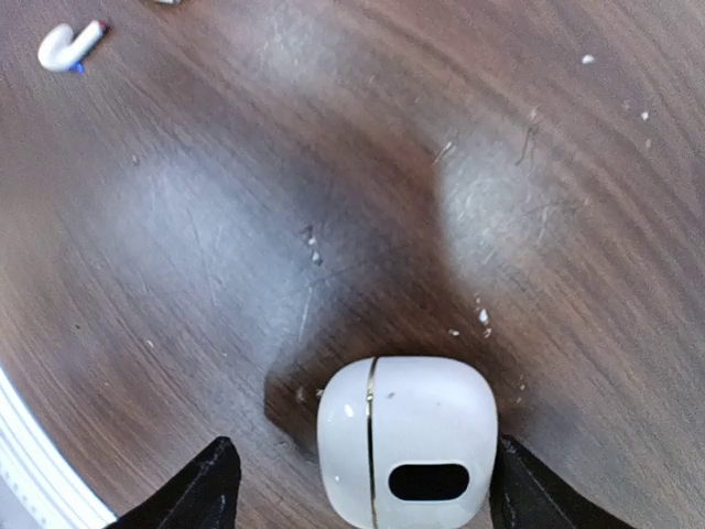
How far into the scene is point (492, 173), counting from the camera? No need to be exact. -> 3 inches from the camera.
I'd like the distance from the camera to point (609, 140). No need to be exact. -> Approximately 3 inches.
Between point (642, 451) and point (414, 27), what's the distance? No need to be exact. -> Estimated: 6 inches.
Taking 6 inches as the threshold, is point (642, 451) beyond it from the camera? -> no
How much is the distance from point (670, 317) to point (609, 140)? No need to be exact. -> Straight line: 2 inches.
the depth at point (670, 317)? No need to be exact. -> 3 inches from the camera.
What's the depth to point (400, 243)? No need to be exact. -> About 4 inches.
